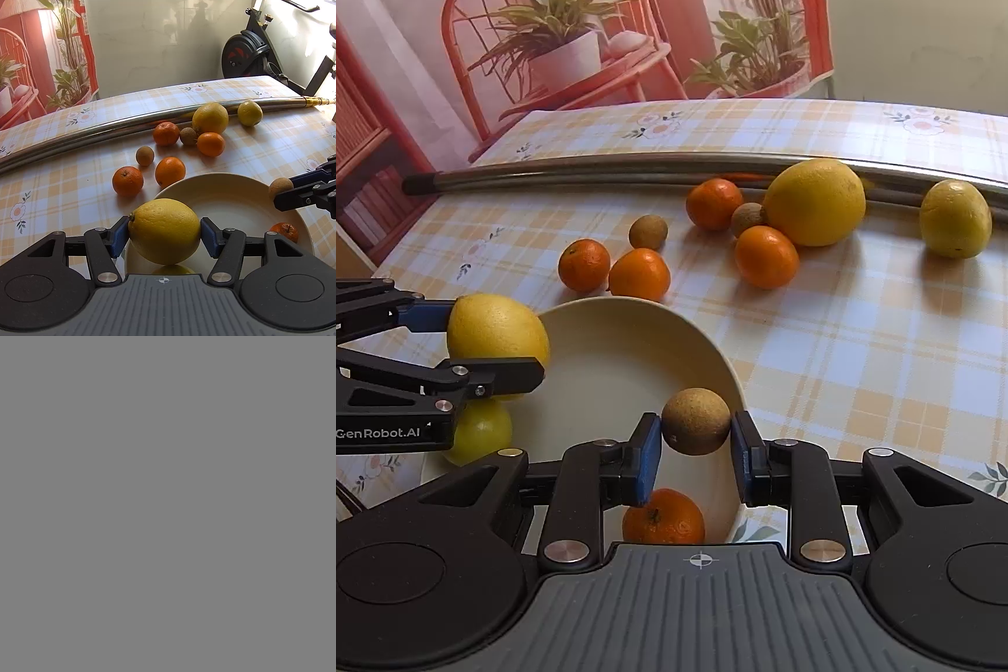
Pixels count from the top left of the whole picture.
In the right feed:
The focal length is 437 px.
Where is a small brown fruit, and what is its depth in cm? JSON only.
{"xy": [697, 421], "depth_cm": 13.3}
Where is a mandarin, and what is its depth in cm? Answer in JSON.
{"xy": [665, 517], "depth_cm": 16.7}
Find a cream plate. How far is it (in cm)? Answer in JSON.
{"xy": [716, 356], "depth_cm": 21.3}
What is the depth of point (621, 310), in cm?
25.4
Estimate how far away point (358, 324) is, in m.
0.177
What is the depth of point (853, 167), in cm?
27.2
